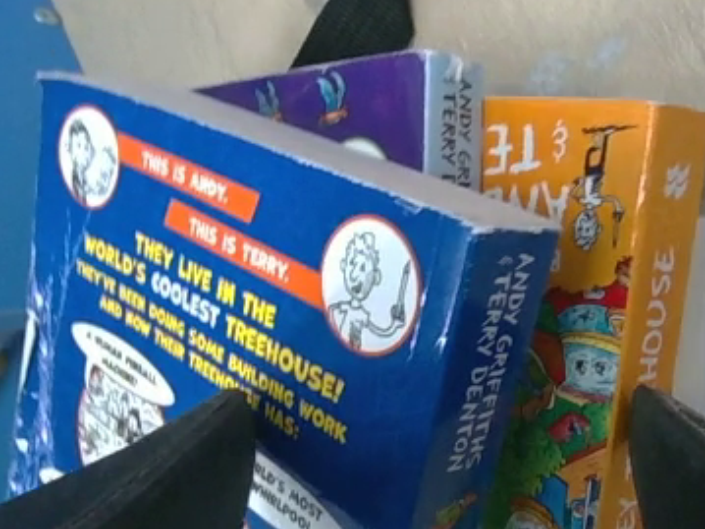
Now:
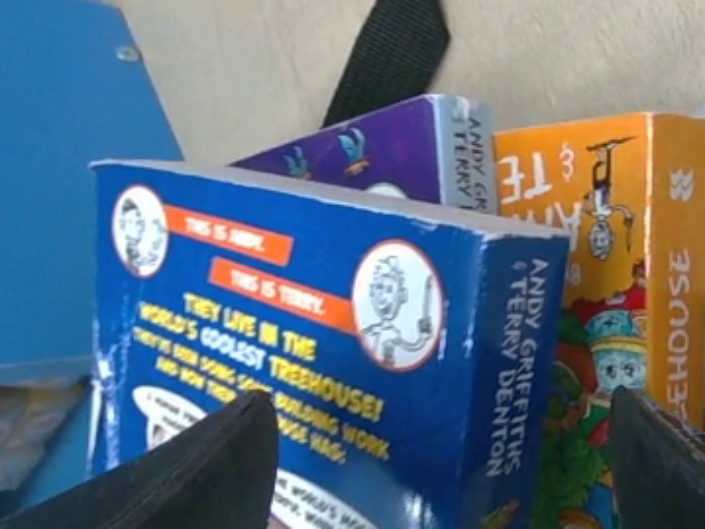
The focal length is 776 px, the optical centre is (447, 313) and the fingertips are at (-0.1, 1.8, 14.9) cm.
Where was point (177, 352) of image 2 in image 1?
[123, 294]
